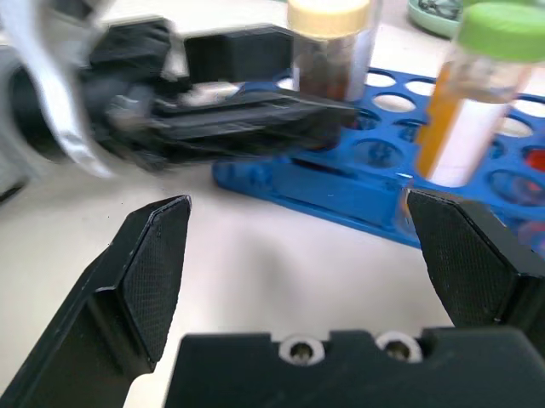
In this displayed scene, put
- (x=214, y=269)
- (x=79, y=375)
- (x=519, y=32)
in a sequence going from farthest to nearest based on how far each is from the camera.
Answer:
(x=214, y=269) > (x=519, y=32) > (x=79, y=375)

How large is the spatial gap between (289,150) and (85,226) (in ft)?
0.47

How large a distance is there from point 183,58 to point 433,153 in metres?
0.13

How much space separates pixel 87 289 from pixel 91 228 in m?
0.16

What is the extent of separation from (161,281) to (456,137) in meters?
0.13

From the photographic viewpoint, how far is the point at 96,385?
61mm

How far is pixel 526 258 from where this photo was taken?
0.06m

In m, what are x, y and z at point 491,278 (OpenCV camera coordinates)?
(0.045, 0.015, 0.068)

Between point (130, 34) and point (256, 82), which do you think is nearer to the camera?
point (130, 34)

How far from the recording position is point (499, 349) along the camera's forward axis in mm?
47

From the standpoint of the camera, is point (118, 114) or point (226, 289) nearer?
point (118, 114)

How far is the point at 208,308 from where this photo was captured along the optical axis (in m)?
0.17

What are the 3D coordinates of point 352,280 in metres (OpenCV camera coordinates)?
(0.044, 0.041, 0.180)

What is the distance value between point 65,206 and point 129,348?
0.18 metres

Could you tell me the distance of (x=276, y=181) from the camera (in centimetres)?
20.2

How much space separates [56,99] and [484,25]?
154 mm

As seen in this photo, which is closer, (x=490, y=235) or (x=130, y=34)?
(x=490, y=235)

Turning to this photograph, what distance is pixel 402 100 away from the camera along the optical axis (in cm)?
23.1

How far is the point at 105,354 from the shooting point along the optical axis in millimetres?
63

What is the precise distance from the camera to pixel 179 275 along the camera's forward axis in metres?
0.09

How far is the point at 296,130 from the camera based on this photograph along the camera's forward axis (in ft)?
0.41

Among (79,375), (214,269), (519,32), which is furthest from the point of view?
(214,269)

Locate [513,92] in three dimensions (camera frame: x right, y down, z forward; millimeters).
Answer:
(92, -42, 127)
